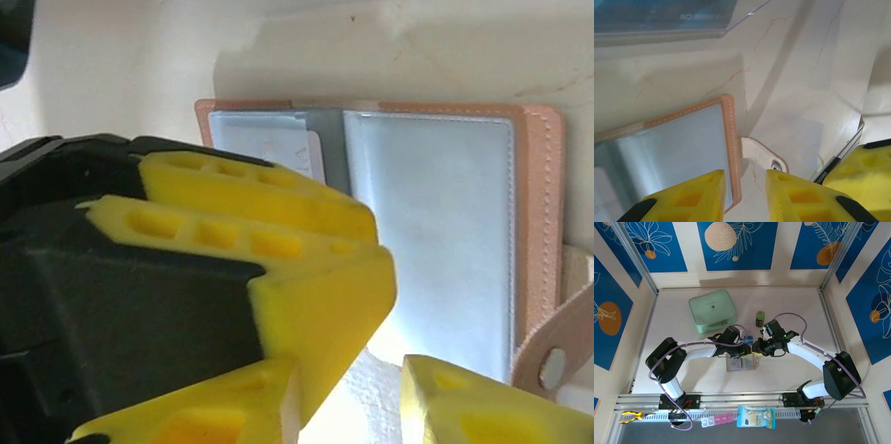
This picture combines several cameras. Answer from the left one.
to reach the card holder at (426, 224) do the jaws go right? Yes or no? Yes.
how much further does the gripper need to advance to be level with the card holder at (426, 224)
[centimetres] 7.1 centimetres.
